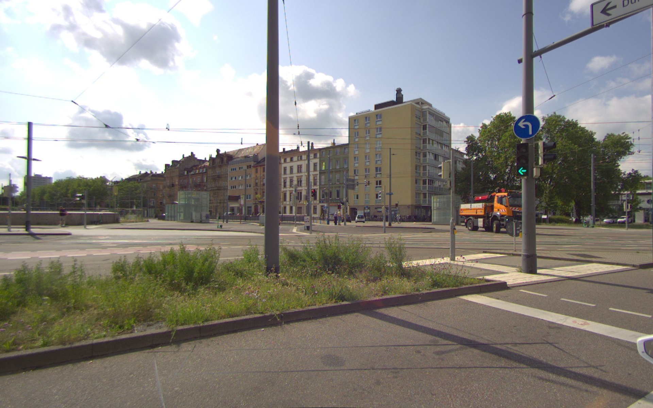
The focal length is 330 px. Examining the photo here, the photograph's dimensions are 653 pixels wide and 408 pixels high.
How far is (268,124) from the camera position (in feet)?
20.8

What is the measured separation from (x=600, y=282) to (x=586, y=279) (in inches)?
10.2

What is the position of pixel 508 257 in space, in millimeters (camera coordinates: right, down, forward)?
(5841, 1594, 10878)

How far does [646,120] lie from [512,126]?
25.7 feet

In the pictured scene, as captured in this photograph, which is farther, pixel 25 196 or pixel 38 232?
pixel 25 196

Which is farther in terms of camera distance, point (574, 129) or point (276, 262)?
point (574, 129)

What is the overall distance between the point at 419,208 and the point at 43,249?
64.6 m

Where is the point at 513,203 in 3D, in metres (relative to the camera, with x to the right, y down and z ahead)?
(15.27, -0.23, 27.75)

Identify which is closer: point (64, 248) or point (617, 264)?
point (617, 264)

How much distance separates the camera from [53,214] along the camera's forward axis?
34.7m

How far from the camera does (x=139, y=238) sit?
16.4m

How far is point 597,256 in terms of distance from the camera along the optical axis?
414 inches

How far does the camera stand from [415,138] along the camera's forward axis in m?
68.2

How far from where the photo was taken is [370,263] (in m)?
8.04

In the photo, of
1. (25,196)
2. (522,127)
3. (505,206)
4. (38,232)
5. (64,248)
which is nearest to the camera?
(522,127)

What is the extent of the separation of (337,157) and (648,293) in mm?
73626

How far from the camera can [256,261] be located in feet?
25.4

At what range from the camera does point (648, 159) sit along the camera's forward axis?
1199 centimetres

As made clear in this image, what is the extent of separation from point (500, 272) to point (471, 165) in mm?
61801

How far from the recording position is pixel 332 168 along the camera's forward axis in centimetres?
7908

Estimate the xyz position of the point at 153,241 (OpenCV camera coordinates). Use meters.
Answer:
(-7.81, 1.52, 14.89)

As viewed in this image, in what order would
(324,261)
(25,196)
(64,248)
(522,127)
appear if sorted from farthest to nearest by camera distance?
(25,196)
(64,248)
(522,127)
(324,261)

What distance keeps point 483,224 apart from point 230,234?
2507cm
